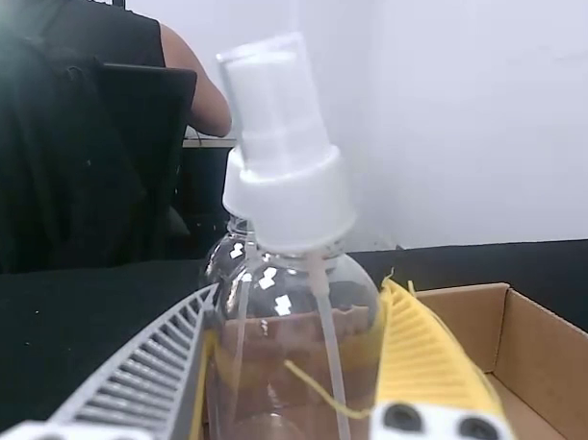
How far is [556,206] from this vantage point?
812mm

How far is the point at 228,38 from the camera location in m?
1.570

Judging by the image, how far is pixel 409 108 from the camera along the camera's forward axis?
1.275 m

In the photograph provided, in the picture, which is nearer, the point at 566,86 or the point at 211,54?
the point at 566,86

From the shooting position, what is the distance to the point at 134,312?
295mm

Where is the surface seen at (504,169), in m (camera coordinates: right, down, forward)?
(0.439, -0.106, 0.930)

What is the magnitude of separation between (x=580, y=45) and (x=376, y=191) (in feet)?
2.644

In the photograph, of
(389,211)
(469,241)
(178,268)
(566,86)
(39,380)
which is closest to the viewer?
(39,380)

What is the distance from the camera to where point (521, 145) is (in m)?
0.885

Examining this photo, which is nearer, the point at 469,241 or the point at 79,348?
the point at 79,348

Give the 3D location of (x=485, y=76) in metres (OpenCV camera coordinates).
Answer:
(0.418, -0.314, 0.969)

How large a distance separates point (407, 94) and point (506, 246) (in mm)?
925

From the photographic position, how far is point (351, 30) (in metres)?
1.465

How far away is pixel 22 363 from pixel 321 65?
145.1 centimetres

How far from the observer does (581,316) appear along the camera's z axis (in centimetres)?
32.7

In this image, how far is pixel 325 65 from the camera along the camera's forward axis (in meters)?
1.523

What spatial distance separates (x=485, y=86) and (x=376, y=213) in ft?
2.018
